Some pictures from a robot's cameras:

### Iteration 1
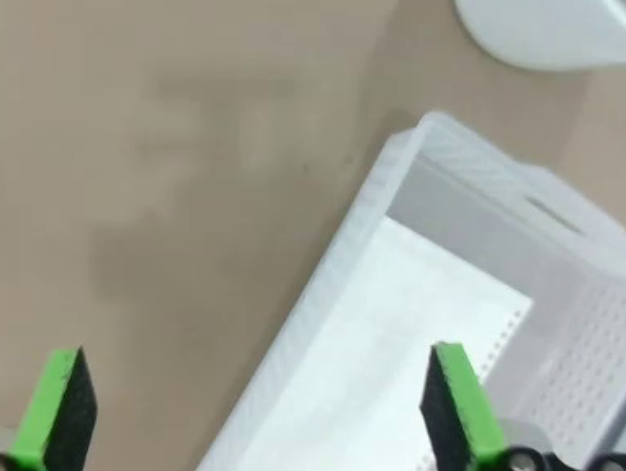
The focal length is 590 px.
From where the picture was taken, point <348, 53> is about 13.3 inches away.
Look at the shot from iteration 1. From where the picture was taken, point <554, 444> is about 14.1 inches away.

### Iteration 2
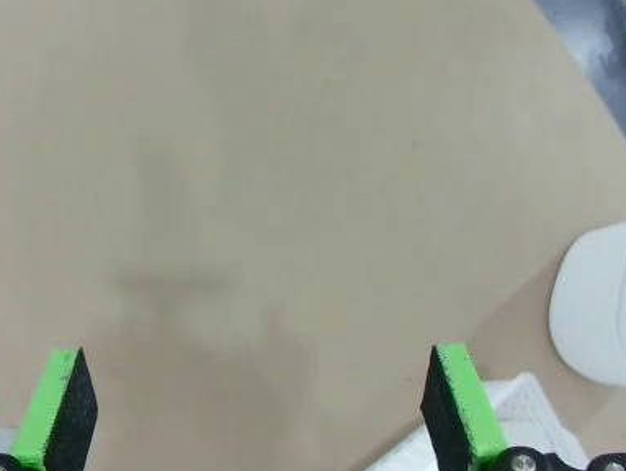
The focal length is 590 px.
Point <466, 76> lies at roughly 19.4 inches from the camera.
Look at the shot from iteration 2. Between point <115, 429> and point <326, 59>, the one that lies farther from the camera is point <326, 59>.
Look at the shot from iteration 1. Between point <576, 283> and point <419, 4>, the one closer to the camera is point <419, 4>.

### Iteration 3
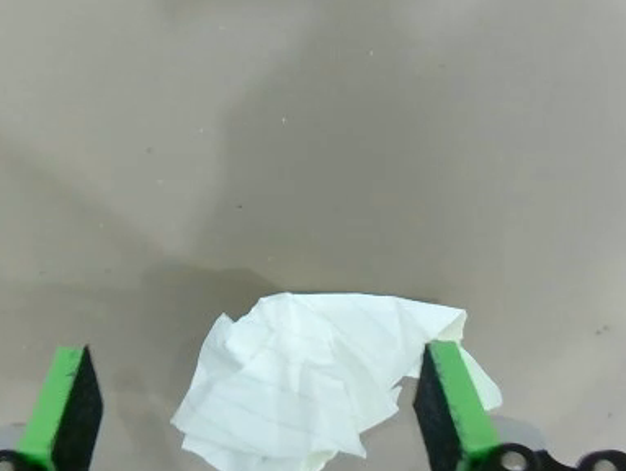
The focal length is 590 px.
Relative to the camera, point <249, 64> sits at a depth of 5.1 inches.
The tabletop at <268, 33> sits 5.0 inches from the camera.

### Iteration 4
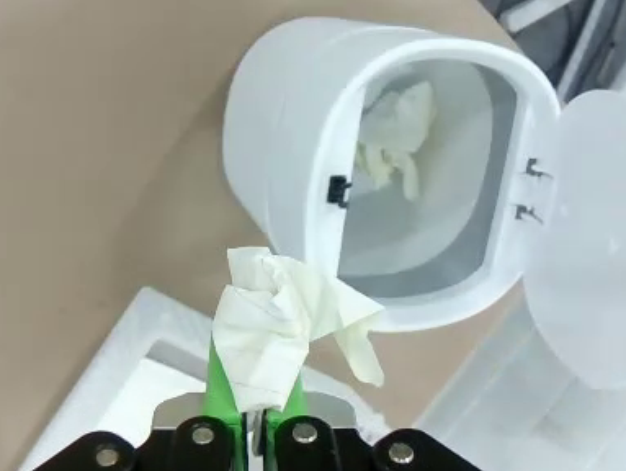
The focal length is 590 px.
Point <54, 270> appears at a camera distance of 13.2 inches.
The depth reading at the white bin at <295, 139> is 9.3 inches.

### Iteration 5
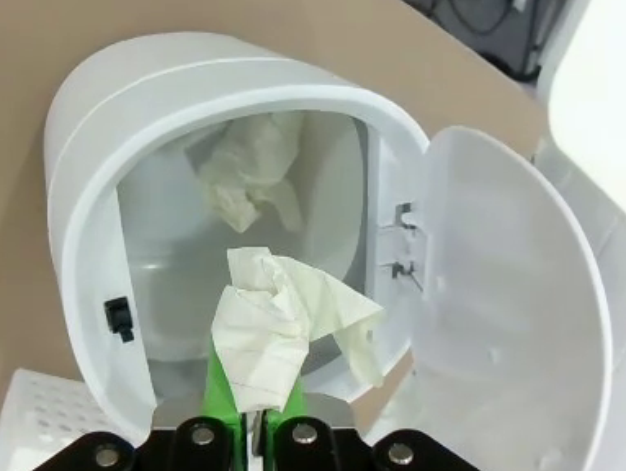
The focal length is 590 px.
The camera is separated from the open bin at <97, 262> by 6.5 inches.
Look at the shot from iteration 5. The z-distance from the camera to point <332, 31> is 12.1 inches.
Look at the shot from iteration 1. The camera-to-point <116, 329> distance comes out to 13.4 inches.
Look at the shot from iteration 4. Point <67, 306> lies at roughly 13.7 inches from the camera.
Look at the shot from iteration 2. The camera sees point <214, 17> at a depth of 17.6 inches.
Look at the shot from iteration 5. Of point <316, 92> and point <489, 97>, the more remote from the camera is point <489, 97>.
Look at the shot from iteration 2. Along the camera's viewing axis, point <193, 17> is 17.4 inches out.
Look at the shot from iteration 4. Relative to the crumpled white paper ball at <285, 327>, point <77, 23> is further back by 6.0 inches.
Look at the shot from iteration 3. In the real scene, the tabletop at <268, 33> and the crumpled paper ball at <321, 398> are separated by 3.2 inches, point to point.
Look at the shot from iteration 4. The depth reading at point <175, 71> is 12.5 inches.
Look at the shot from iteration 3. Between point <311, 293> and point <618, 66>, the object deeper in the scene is point <311, 293>.
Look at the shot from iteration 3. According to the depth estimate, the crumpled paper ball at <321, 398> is 5.2 inches from the camera.
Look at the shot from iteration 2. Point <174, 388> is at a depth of 15.9 inches.
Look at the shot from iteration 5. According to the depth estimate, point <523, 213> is 5.4 inches from the camera.
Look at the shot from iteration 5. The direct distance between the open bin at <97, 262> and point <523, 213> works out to 4.6 inches.
